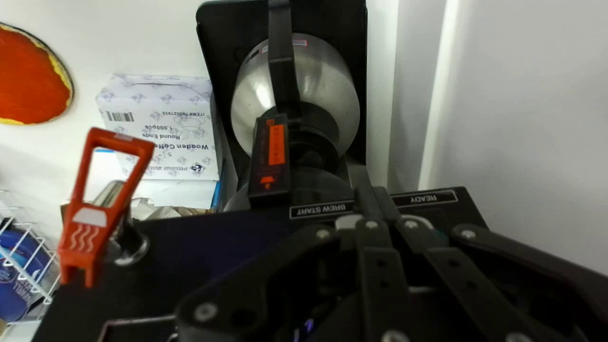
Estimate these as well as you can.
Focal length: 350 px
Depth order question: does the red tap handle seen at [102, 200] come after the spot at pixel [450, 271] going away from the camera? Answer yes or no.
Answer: Yes.
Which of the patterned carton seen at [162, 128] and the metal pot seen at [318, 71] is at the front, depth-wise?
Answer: metal pot
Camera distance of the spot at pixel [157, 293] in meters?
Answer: 0.165
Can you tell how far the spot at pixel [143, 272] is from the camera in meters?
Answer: 0.174
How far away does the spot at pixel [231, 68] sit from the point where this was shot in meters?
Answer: 0.481
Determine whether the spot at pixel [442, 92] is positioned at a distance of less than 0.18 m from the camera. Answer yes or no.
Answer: No.
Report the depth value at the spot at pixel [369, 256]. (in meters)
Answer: 0.100
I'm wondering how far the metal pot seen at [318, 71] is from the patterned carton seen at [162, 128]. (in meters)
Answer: 0.234
